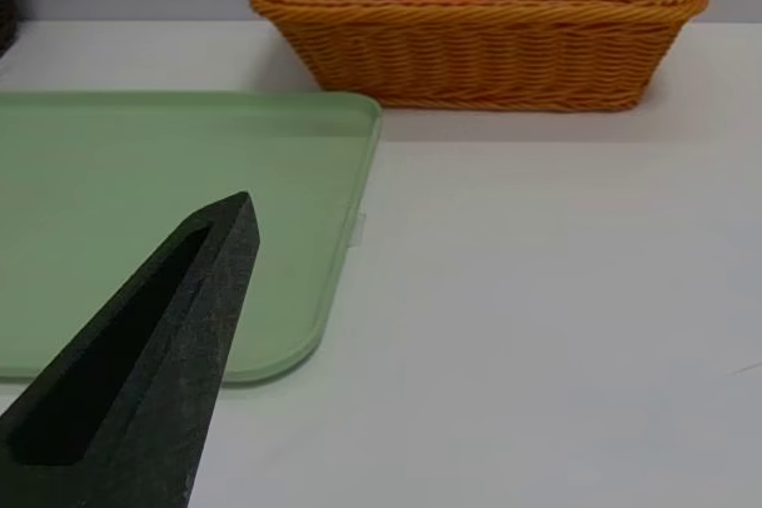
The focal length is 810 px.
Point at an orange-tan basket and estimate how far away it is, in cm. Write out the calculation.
Location: (556, 45)
Edge pixels: (257, 12), (693, 15)
Apparent size = √((693 - 257)² + (15 - 12)²) = 436 px
Actual size ≈ 26.7 cm
Distance from the camera = focal length × actual size / apparent size = 810 × 26.7 / 436 = 49.6 cm
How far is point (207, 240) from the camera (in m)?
0.104
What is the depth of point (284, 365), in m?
0.371
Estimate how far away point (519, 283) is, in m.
0.422
